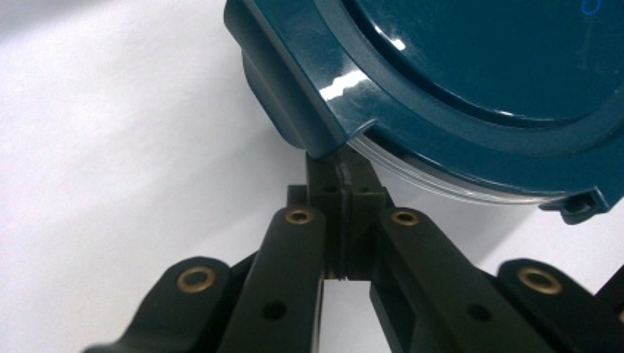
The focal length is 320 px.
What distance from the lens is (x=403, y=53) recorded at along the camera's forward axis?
0.270 feet

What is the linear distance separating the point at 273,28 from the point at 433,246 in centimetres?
6.2

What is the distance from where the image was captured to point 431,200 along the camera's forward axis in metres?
0.16

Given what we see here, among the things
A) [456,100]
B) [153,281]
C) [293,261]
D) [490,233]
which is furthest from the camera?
[490,233]

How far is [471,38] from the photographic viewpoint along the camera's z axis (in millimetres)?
87

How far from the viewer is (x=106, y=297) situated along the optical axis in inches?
4.67

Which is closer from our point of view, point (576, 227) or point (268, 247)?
point (268, 247)

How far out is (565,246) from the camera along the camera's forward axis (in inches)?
6.50

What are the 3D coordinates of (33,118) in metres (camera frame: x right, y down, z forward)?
(-0.113, -0.024, 0.128)

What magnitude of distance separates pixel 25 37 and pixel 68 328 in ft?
0.39

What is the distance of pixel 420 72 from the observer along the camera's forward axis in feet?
0.27

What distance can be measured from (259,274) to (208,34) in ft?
0.43

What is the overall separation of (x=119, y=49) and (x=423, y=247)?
0.15m

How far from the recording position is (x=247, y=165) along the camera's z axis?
0.14 meters

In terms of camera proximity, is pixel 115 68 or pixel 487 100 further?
pixel 115 68

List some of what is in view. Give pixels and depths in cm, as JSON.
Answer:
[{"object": "lid latch", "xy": [295, 111], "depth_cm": 8.4}]

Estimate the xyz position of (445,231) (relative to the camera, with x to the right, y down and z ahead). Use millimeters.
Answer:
(64, 27, 154)

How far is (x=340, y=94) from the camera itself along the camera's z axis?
80 millimetres
